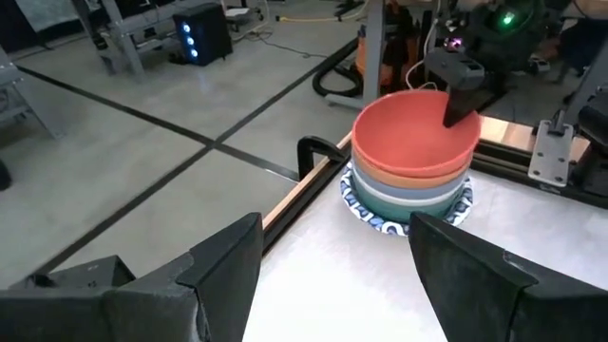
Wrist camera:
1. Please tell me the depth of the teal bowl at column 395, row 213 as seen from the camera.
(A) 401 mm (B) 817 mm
A
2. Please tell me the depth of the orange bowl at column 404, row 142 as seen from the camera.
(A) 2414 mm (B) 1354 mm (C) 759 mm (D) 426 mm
D
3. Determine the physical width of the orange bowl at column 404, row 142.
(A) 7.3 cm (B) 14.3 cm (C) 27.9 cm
B
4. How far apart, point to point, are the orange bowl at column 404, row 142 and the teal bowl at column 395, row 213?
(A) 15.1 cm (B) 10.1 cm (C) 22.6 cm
B
